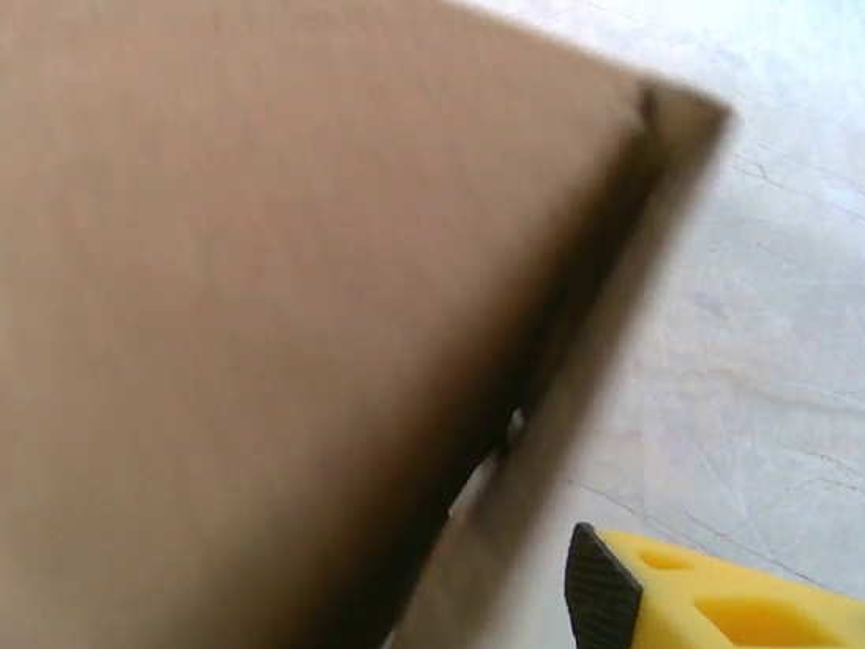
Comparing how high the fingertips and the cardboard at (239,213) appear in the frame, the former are lower.
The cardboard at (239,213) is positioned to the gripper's left.
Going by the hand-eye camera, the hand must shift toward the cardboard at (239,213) up.
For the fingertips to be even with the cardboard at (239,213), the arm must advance 128mm.
